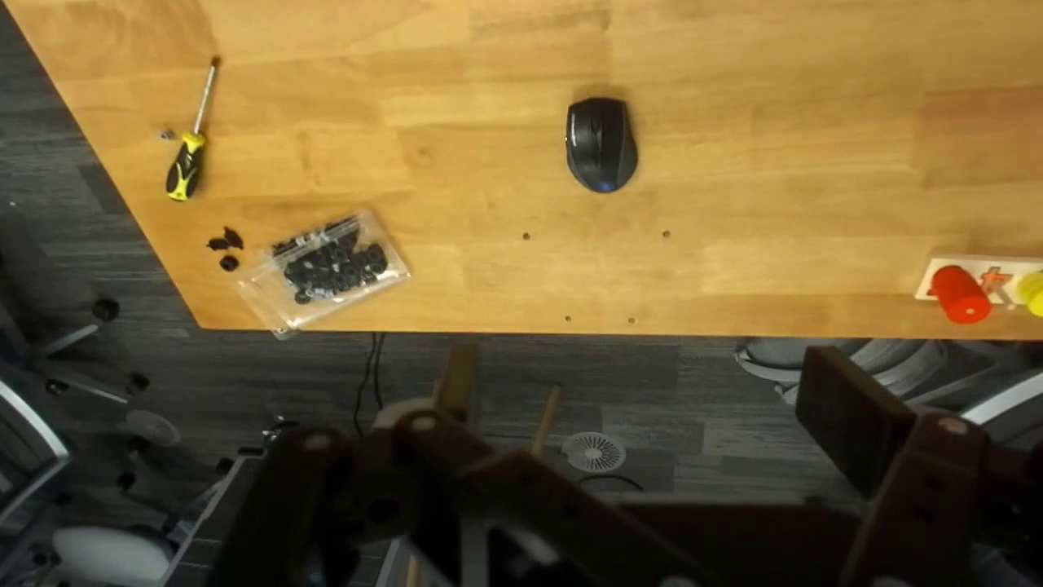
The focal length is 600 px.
To grasp the mouse, the gripper must open about 6.8 cm.
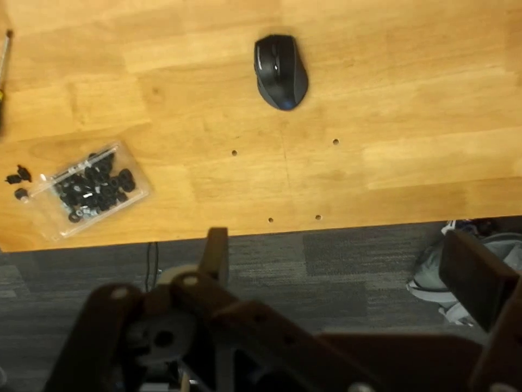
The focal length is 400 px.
To grasp the black computer mouse, the gripper must open about 6.6 cm.
